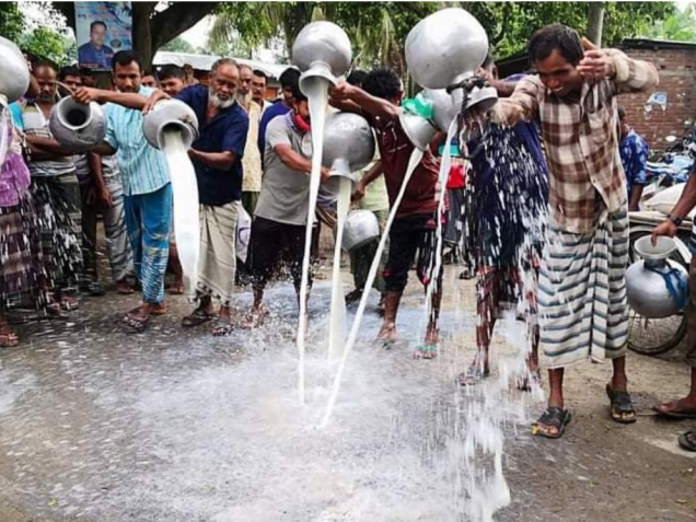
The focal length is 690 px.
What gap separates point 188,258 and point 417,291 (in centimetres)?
253

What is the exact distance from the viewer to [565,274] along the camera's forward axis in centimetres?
305

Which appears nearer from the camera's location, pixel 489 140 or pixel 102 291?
pixel 489 140

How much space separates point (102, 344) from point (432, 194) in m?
2.24

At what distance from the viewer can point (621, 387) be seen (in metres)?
3.24

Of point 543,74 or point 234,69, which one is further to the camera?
point 234,69

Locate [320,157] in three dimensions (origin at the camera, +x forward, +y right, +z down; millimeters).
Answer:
(3346, -134, -503)

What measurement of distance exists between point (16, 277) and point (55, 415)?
1.60 meters

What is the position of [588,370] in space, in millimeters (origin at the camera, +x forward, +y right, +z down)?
(3903, 1383, 630)

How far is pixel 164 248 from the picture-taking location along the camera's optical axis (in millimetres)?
4594

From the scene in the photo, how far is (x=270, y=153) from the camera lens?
14.7 ft

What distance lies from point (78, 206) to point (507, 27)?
10514mm

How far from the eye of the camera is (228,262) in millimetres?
4598

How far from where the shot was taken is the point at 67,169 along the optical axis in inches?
202

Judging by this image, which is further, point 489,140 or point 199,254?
point 199,254

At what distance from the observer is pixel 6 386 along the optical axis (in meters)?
3.64

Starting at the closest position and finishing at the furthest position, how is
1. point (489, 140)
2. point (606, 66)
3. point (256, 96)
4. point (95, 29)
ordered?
1. point (606, 66)
2. point (489, 140)
3. point (256, 96)
4. point (95, 29)

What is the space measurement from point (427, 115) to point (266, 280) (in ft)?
6.68

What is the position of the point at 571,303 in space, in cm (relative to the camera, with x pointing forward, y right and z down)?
(306, 101, 19)

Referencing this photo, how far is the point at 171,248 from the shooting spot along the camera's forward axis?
5780mm

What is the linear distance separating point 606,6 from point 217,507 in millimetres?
11190

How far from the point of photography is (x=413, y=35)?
2.90 meters

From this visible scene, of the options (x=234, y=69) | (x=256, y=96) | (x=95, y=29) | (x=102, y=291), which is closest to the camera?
(x=234, y=69)
